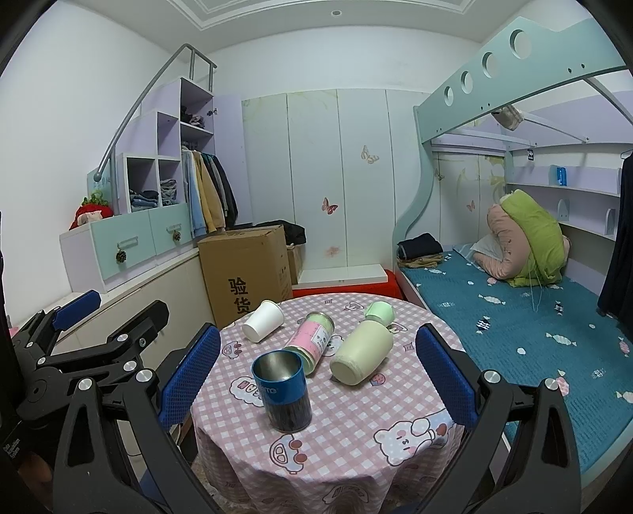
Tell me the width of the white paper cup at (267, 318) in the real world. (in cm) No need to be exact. approx. 6 centimetres
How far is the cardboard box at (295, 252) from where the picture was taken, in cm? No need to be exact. approx. 171 centimetres
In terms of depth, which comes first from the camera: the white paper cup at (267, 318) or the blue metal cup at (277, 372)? the blue metal cup
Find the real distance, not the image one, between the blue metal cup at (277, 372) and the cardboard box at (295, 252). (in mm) approx. 1445 millimetres
